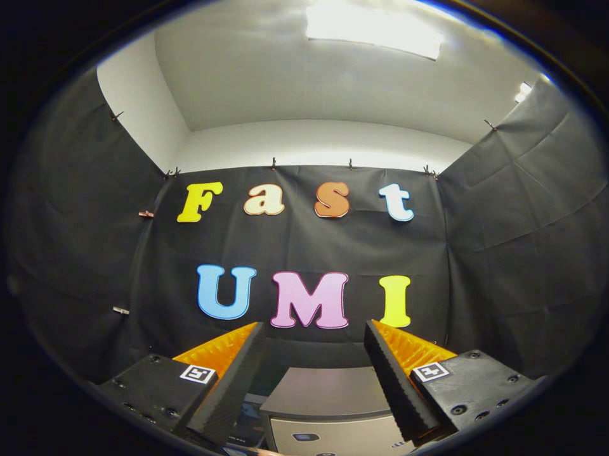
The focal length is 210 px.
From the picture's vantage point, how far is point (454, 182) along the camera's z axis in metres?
1.033

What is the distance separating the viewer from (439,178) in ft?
3.914

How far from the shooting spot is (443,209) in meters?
1.088

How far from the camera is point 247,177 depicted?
4.302 ft

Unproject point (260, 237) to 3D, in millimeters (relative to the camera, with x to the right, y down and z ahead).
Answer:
(-234, 54, 1081)

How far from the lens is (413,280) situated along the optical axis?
2.975 feet

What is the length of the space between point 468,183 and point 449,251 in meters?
0.479

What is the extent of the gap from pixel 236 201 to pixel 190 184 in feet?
1.513

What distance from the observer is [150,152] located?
172.9 cm

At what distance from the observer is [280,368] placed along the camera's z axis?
724 mm

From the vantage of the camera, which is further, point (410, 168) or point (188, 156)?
point (188, 156)

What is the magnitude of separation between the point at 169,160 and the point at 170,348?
2.411 metres

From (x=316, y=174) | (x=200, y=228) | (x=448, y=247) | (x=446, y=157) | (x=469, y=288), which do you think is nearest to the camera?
(x=469, y=288)

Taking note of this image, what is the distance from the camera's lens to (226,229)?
1.112m

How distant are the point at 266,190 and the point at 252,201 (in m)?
0.116

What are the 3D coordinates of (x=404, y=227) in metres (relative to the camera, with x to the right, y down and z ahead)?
(0.548, -0.006, 1.053)

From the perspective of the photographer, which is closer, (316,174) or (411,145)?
(316,174)

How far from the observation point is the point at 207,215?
1170 mm

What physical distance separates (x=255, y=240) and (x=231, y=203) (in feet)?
1.108

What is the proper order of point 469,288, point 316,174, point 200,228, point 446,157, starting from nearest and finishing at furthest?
1. point 469,288
2. point 200,228
3. point 316,174
4. point 446,157

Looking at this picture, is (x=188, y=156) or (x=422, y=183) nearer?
(x=422, y=183)

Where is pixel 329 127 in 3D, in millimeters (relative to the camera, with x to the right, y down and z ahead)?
(296, -1461, 2330)

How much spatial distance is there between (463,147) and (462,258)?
260.3 centimetres
